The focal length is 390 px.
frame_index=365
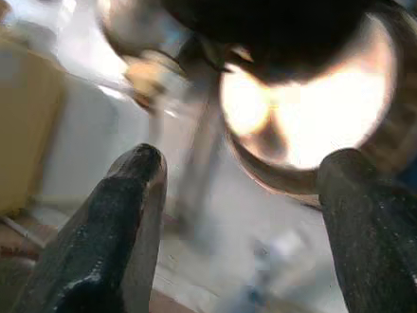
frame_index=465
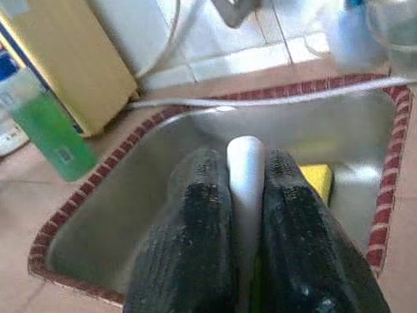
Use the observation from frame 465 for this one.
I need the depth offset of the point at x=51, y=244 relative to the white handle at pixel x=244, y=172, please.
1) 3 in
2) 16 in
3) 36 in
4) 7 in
2) 16 in
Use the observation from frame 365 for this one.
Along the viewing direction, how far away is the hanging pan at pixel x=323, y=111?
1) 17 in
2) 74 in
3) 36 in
1) 17 in
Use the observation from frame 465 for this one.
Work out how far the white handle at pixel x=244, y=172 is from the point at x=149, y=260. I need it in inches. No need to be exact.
1 in
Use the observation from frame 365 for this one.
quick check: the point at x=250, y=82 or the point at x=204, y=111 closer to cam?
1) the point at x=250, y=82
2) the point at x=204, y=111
1) the point at x=250, y=82
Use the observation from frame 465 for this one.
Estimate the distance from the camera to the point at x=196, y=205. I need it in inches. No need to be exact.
3 in
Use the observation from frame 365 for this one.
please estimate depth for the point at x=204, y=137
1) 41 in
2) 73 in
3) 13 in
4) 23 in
4) 23 in
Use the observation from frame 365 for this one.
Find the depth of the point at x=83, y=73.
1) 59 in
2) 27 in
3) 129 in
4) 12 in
2) 27 in
